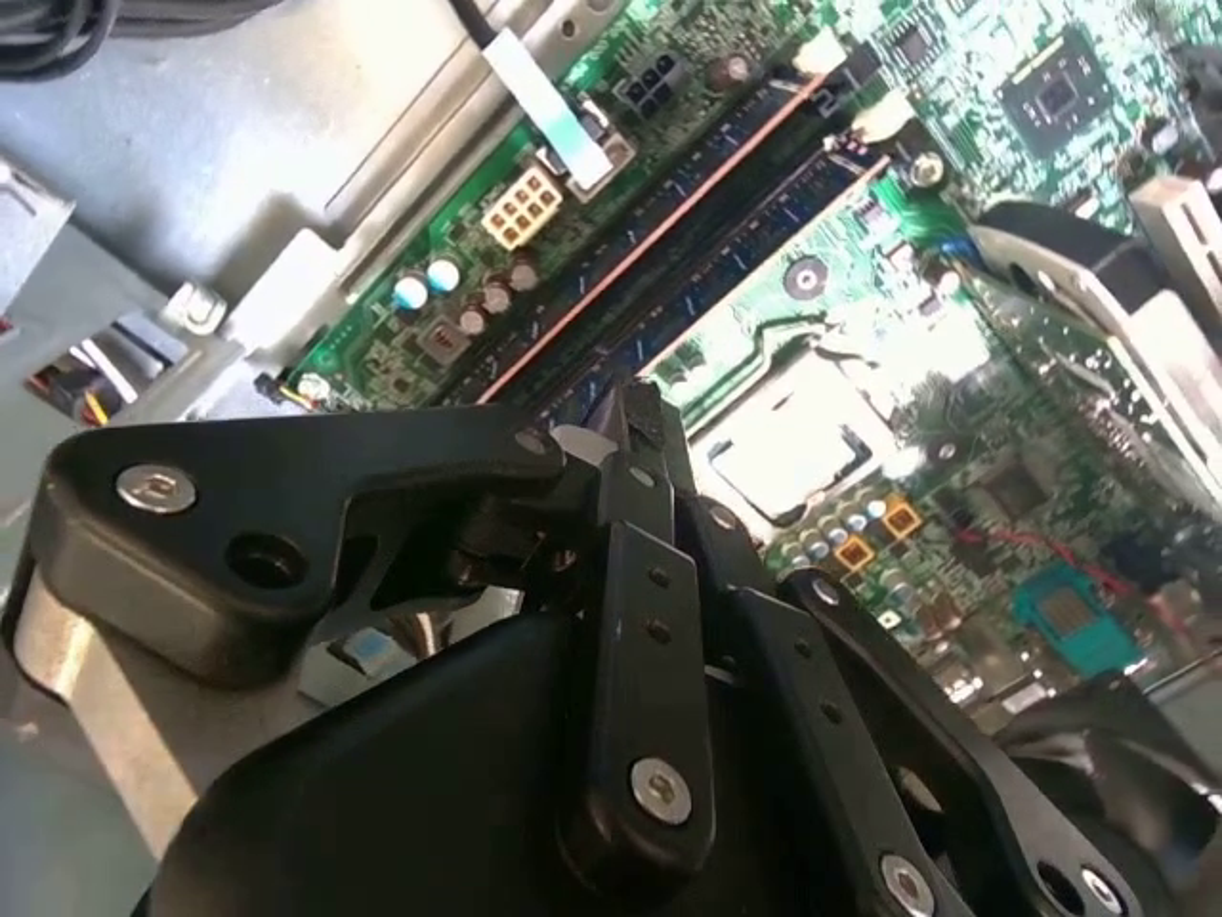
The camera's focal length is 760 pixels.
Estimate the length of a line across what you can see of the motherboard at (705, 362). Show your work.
Actual size: about 19.7 cm
Edges: (298, 362), (1125, 362)
Apparent size = 1125 - 298 = 827 px
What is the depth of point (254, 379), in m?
0.207
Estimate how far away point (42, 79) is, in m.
0.163
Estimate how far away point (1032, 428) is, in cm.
23.2
